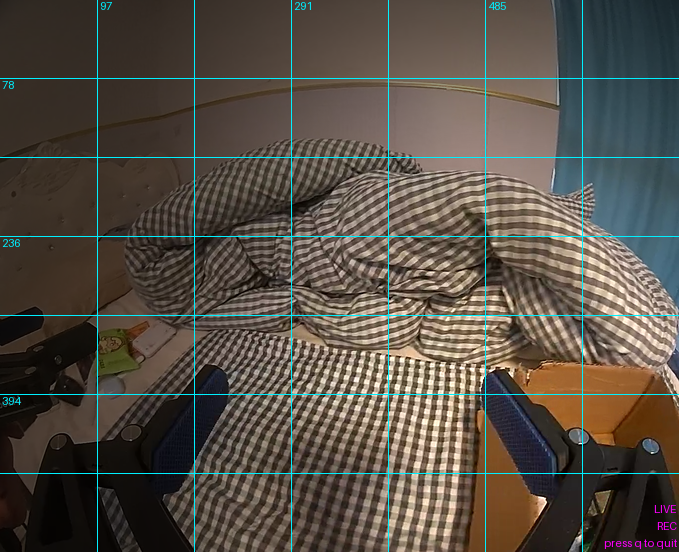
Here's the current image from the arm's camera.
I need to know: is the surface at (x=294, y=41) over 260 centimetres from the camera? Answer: No.
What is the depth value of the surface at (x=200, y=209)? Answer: 51.2 centimetres.
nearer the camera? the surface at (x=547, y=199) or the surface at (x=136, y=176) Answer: The surface at (x=547, y=199).
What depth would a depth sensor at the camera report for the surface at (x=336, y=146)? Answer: 58.7 centimetres.
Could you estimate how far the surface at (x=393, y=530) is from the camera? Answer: 27.2 centimetres.
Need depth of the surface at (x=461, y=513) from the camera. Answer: 27.6 centimetres.
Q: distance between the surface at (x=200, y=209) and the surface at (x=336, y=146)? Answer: 29.5 centimetres.
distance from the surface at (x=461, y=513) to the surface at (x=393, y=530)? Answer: 8.8 centimetres.
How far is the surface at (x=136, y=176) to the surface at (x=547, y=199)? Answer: 167.2 centimetres.
